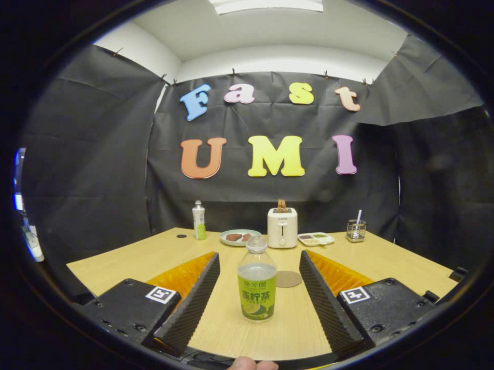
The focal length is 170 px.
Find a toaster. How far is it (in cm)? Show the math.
Position in the image: (282, 227)
Edges: (267, 227), (297, 227)
Size in the image = 297 - 267 = 30 px
Actual size: about 11.9 cm
Depth = focal length * actual size / size in the image = 170 * 11.9 / 30 = 67.4 cm
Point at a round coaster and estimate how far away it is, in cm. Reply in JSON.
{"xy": [288, 278], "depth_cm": 37.1}
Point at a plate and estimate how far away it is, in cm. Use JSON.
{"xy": [239, 237], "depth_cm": 74.5}
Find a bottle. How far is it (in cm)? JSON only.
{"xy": [256, 279], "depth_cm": 18.9}
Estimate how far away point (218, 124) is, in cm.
100.8
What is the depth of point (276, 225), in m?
0.635
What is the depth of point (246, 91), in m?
0.999
